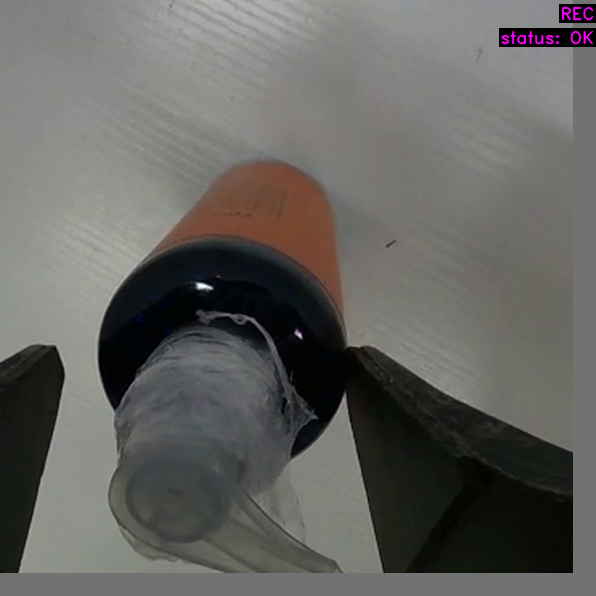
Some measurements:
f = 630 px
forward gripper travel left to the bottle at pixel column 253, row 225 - 0.9 inches
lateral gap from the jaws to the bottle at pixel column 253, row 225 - Right by 0.5 inches
